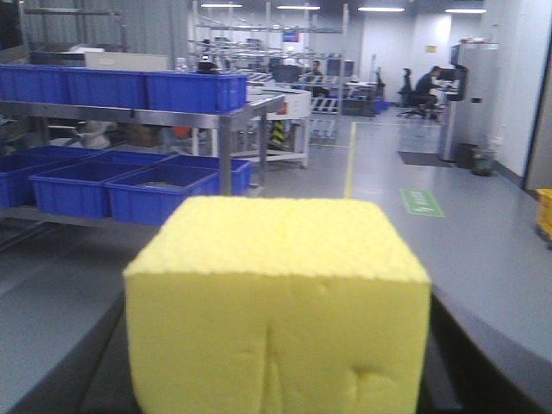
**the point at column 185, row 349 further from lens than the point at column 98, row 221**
No

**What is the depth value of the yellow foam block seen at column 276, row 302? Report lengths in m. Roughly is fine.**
0.07

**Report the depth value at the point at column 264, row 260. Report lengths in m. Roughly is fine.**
0.07

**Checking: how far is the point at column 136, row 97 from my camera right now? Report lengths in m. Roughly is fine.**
1.85

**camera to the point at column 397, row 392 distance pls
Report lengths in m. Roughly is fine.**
0.07

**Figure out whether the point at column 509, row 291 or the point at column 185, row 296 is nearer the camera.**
point at column 185, row 296

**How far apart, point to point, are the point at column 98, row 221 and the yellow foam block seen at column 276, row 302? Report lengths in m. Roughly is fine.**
1.99

